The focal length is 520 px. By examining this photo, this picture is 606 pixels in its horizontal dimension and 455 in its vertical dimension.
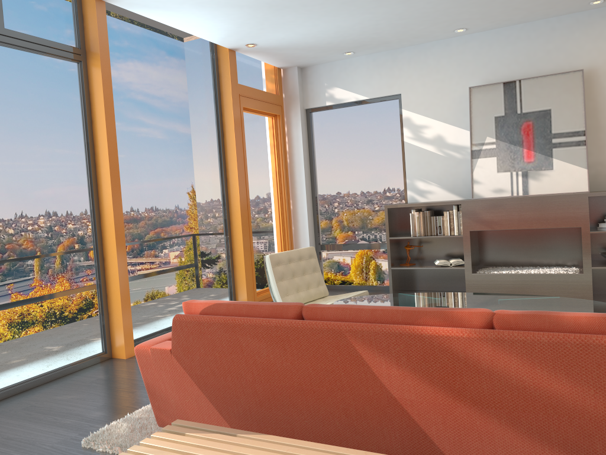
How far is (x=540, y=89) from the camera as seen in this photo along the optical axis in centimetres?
589

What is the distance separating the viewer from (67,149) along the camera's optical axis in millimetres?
4427

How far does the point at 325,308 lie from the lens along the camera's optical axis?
7.11ft

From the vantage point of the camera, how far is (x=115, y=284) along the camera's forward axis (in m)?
4.63

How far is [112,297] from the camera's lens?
4.66 meters

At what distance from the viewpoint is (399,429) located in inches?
80.1

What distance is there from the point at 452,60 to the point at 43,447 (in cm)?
581

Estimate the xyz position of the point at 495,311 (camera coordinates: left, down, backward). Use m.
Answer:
(-0.69, 0.32, -1.87)

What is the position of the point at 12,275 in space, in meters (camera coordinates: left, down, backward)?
(2.19, 0.39, -3.94)

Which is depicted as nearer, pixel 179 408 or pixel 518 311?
pixel 518 311

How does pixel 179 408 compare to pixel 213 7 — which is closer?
pixel 179 408

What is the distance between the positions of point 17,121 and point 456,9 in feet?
14.0

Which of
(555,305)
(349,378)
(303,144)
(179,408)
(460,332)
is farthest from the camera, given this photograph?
(303,144)

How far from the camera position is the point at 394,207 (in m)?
6.22

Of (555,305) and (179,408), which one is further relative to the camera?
(555,305)

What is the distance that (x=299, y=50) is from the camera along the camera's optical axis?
653 cm

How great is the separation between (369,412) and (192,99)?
183 inches

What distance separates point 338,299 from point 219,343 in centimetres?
238

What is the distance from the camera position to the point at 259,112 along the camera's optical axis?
691cm

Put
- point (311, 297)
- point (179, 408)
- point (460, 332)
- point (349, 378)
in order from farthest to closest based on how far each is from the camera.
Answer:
point (311, 297) → point (179, 408) → point (349, 378) → point (460, 332)

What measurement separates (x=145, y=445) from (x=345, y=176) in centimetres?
553

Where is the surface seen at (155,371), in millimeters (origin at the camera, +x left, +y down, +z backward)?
(719, 724, -2566)

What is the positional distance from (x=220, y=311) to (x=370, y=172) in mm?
5021
